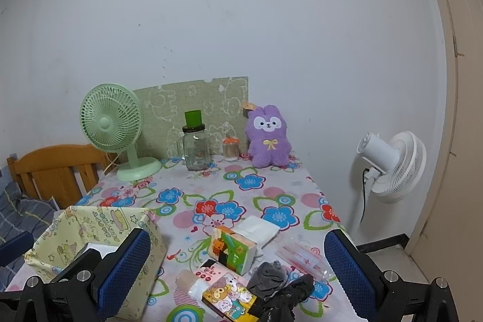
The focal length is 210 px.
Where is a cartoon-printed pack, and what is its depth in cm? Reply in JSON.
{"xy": [230, 300], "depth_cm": 22.3}
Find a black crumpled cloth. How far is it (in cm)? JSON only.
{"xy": [284, 304], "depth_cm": 20.2}
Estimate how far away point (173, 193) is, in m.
0.543
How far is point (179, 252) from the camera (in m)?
0.352
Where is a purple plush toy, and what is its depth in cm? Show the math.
Position in the image: (268, 136)
Opposite edges: (248, 140), (286, 134)
Size in pixels = √((286 − 248)² + (140 − 134)²) = 38 px
Actual size ≈ 12.7 cm
Distance = focal length × actual size ÷ size in pixels = 210 × 12.7 ÷ 38 = 70.2 cm
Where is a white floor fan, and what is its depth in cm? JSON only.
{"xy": [391, 165], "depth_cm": 61.0}
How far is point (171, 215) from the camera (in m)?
0.457
